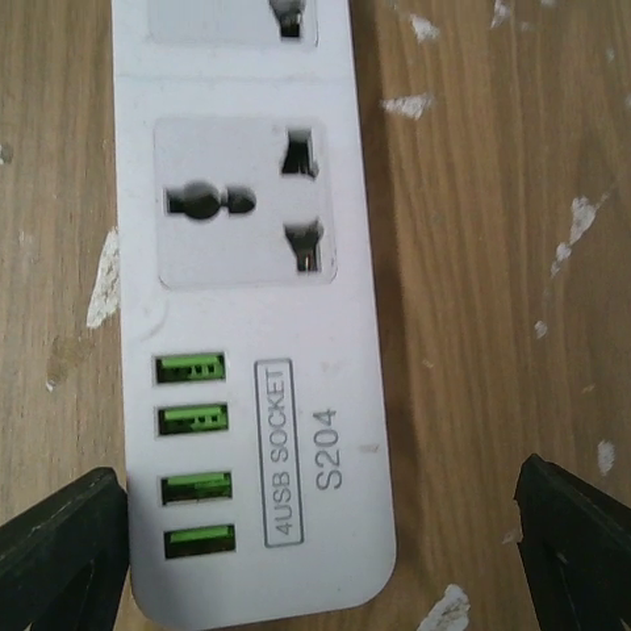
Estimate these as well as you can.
**Question:** Could you tell me the side and height adjustment to line the gripper up with the white power strip near 250,327?
A: left 1.4 centimetres, up 2.7 centimetres
B: left 1.4 centimetres, down 2.7 centimetres
**Answer:** A

**Question:** How far is it, along the gripper's heading, from the fingertips to the white power strip near 250,327? I need it in centimeters.
**Answer:** 1.6 centimetres

